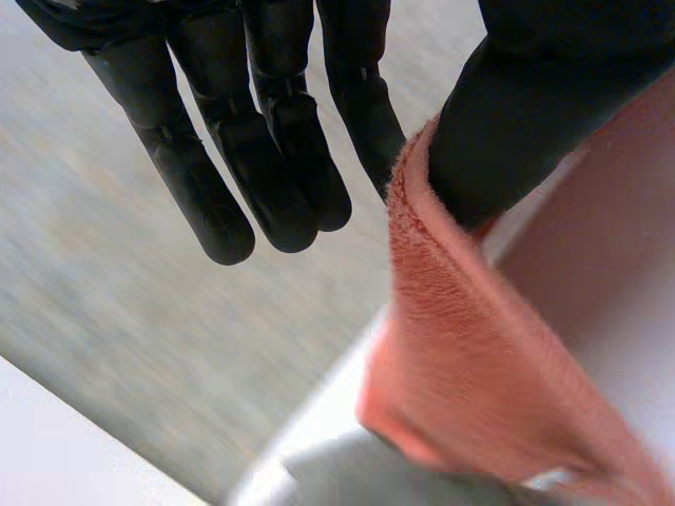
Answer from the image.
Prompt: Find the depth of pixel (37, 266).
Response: 22.0 inches.

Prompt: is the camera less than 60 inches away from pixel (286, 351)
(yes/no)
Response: Yes.

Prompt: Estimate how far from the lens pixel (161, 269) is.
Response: 23.3 inches.

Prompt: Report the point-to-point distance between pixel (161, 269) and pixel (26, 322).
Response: 7.4 inches.

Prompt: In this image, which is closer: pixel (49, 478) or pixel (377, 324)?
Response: Pixel (49, 478).

